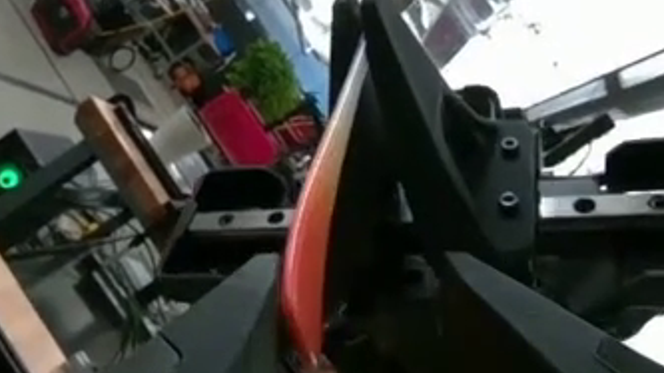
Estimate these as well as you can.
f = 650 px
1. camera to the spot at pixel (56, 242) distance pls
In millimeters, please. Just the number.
2637
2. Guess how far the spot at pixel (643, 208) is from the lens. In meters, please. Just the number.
0.19
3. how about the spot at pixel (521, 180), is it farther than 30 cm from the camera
no
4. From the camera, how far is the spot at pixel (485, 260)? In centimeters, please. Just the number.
18
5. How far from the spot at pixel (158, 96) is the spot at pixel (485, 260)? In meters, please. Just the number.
6.09
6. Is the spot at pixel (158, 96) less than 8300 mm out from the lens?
yes
